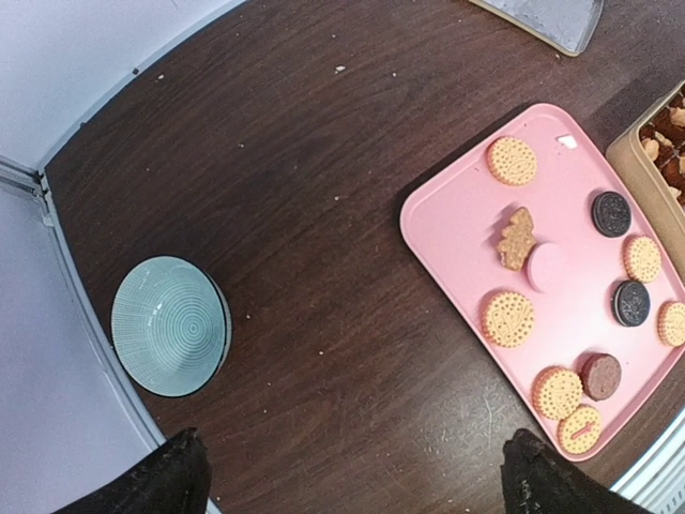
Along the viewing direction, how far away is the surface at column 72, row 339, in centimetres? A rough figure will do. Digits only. 32
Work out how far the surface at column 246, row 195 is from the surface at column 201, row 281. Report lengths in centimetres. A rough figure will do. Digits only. 10
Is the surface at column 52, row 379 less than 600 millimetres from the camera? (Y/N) Y
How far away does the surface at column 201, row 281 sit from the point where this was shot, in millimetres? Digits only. 267
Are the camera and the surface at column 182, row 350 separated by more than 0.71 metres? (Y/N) N
